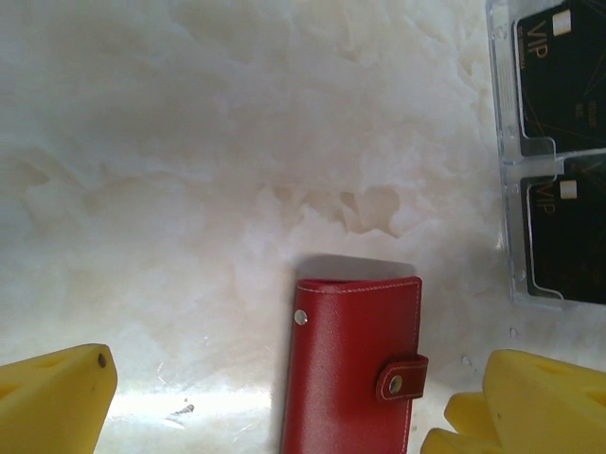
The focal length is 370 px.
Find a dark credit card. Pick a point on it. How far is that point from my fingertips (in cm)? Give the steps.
Where the fingertips would meet: at (299, 365), depth ~ 9.4 cm
Dark credit card: at (564, 215), depth ~ 23.4 cm
Forward = object depth - fingertip depth = 23.4 - 9.4 = 14.0 cm
Right of the fingertips ~ 17.0 cm
Down from the fingertips ~ -4.4 cm
Total distance = sqrt(forward**2 + right**2 + down**2) = sqrt(14.0**2 + 17.0**2 + (-4.4)**2) = 22.5 cm
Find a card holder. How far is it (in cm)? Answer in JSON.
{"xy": [356, 374], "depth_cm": 17.6}
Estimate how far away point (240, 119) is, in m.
0.158
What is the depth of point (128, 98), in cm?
13.8
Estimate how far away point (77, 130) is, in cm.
13.1
